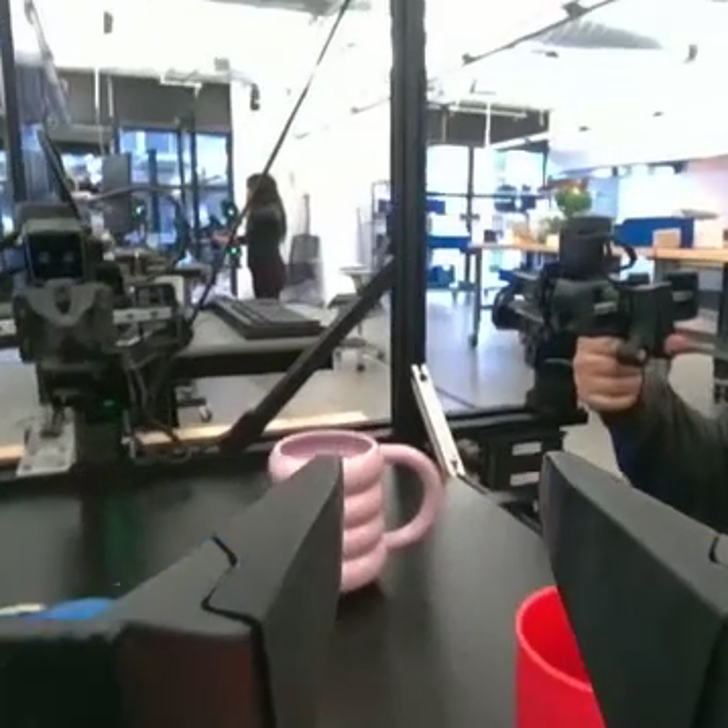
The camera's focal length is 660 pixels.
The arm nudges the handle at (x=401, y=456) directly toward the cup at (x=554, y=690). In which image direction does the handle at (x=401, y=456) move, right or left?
right
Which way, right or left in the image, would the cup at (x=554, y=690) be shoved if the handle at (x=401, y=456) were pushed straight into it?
right
